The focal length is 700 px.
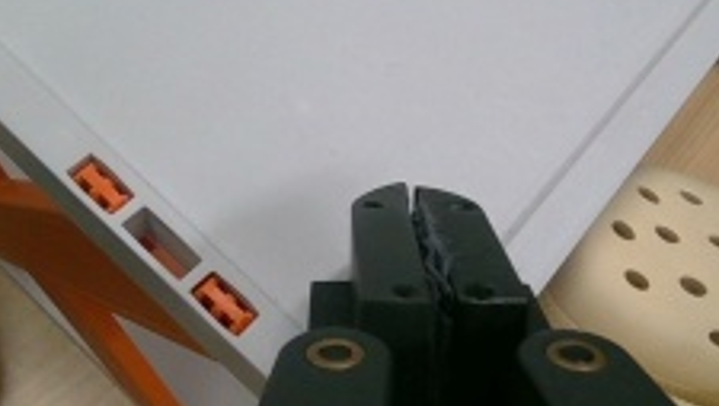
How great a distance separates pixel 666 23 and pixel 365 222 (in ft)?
0.320

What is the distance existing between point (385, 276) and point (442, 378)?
14 millimetres

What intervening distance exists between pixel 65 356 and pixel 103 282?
0.131 metres

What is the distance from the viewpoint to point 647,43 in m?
0.149

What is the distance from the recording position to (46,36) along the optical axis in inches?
4.58

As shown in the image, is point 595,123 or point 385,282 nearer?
point 385,282

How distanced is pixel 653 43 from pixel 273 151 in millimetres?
87

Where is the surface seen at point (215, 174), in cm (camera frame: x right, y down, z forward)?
(-2.4, -0.5, 11.4)

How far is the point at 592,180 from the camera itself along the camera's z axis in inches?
5.08

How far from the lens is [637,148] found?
0.442 feet

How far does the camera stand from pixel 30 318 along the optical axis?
0.257 meters

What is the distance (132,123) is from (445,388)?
2.65 inches

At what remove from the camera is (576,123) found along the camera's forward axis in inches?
5.34

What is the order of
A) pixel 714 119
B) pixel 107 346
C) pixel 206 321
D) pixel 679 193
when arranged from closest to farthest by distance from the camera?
pixel 206 321 → pixel 107 346 → pixel 679 193 → pixel 714 119

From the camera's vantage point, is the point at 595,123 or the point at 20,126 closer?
the point at 20,126

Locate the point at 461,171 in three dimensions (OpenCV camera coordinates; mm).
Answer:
(18, -5, 121)

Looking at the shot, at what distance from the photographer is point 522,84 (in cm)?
13.7

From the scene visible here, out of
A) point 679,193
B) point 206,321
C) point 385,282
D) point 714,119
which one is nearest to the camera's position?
point 385,282

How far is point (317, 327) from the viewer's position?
0.085 metres

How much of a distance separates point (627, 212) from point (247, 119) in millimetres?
186

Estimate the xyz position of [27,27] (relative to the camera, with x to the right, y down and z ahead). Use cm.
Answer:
(-5.6, -2.9, 11.6)

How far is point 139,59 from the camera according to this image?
0.391ft

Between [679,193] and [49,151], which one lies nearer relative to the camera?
[49,151]
